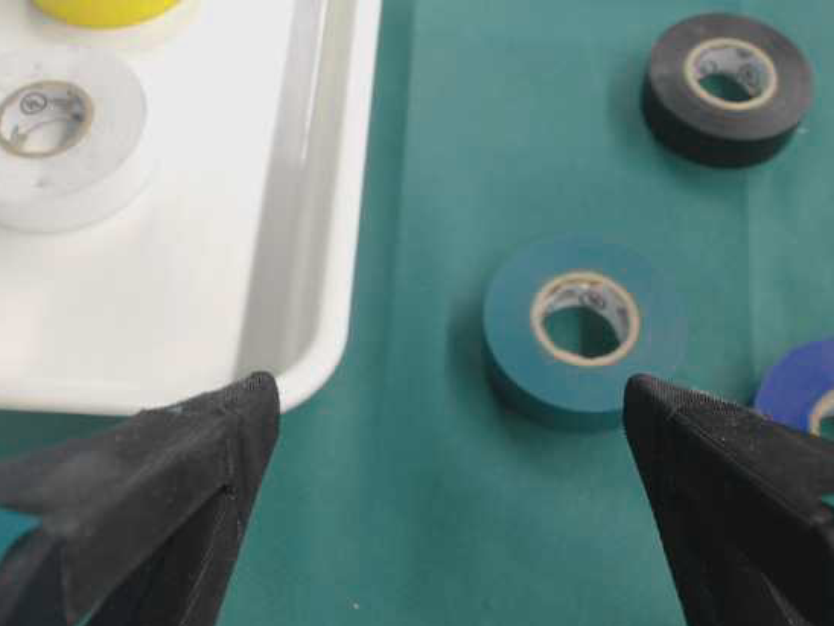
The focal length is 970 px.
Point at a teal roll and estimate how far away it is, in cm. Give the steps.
Location: (566, 389)
Opposite edges: (506, 401), (645, 262)
Size in the image = √((645 - 506)² + (401 - 262)²) = 197 px
Physical size ≈ 7.1 cm
Distance = focal length × physical size / size in the image = 970 × 7.1 / 197 = 35.0 cm
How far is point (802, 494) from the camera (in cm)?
10.4
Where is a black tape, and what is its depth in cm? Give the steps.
Location: (719, 133)
Opposite edges: (650, 66), (802, 116)
Size in the image = √((802 - 650)² + (116 - 66)²) = 160 px
Physical size ≈ 6.2 cm
Distance = focal length × physical size / size in the image = 970 × 6.2 / 160 = 37.6 cm
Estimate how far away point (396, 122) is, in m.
0.391
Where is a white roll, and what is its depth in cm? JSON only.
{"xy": [63, 159], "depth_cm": 35.0}
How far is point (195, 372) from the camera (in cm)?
33.7
